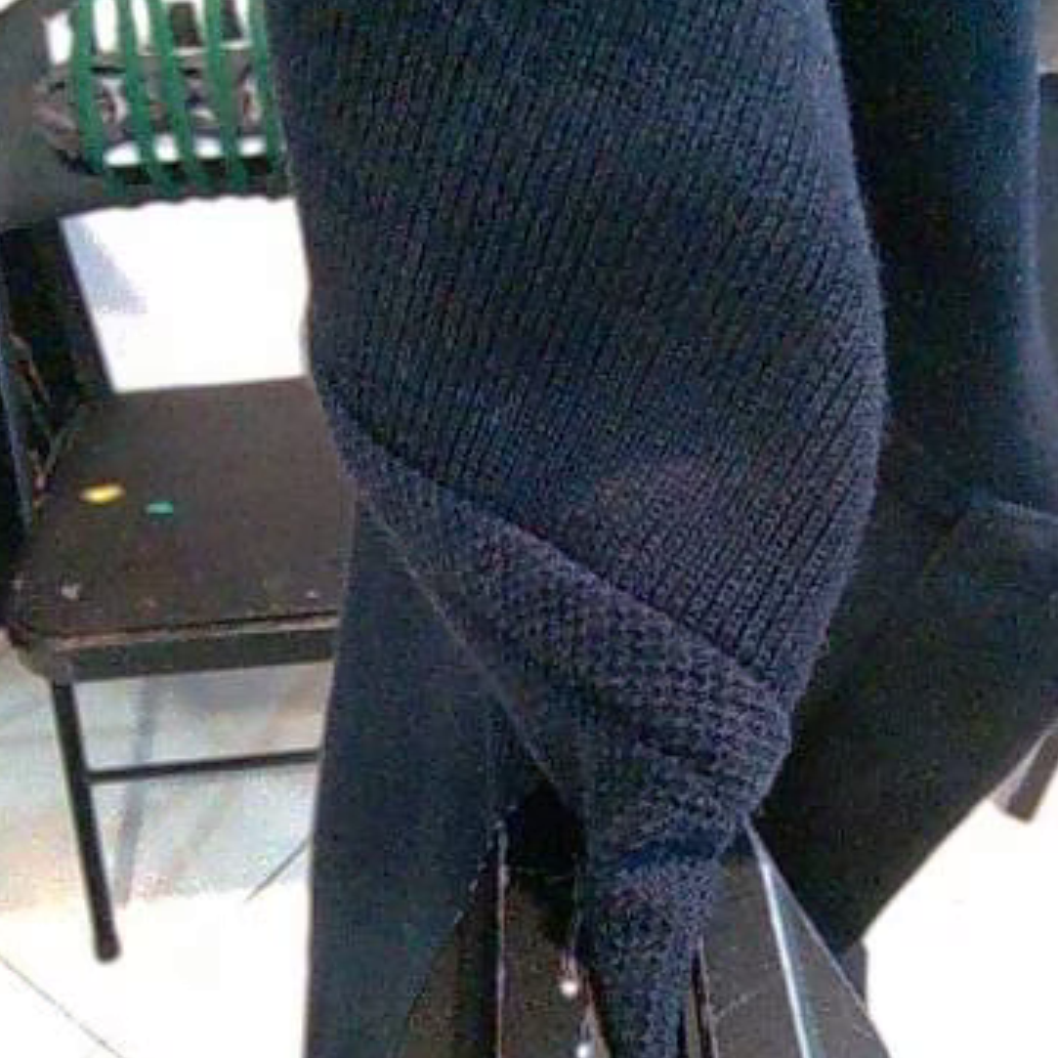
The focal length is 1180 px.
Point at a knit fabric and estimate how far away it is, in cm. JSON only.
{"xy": [596, 338], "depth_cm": 8.0}
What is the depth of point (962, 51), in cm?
9.5
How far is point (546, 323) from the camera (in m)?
0.081
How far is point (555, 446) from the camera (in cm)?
8.3
